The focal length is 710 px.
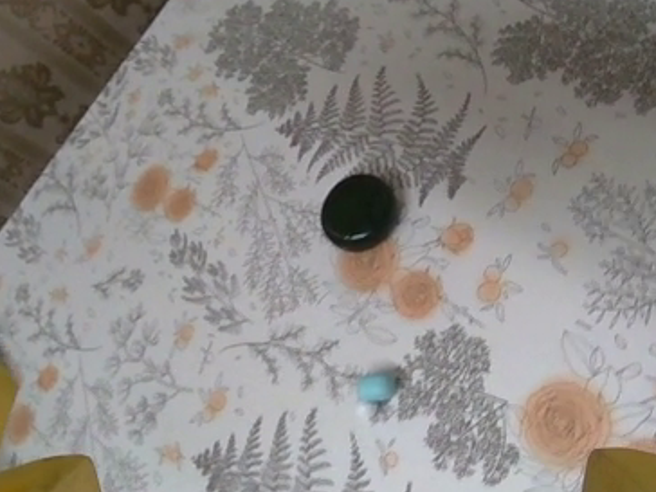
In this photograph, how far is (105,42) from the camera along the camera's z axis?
2.320ft

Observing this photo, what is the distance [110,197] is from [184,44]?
149 millimetres

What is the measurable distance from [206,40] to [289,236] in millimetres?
228

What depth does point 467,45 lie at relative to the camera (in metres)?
0.447

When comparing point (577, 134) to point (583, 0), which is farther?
point (583, 0)

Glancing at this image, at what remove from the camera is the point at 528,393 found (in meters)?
0.347

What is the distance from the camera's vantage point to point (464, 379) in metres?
0.368

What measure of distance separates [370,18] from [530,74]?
140mm

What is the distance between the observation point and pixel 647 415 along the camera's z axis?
0.317 metres

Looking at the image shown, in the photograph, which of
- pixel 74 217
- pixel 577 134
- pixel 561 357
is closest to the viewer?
pixel 561 357

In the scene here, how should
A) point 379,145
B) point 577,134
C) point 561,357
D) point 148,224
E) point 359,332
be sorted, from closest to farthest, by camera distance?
point 561,357, point 577,134, point 359,332, point 379,145, point 148,224

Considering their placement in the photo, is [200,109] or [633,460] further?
[200,109]

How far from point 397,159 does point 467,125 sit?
49 mm

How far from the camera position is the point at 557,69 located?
40.6cm

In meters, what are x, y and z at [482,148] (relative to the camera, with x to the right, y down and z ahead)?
(0.091, -0.058, 0.413)

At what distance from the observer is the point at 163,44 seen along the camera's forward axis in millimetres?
626

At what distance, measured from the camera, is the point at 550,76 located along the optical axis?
0.407 meters

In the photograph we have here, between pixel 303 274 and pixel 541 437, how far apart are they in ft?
0.578

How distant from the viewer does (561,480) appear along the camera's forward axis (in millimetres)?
326

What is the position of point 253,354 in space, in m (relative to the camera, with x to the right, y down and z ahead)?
(-0.047, 0.067, 0.445)

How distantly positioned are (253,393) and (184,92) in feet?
0.896

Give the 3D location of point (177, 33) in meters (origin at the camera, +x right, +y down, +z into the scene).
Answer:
(-0.134, -0.190, 0.621)

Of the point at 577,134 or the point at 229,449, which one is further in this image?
the point at 229,449
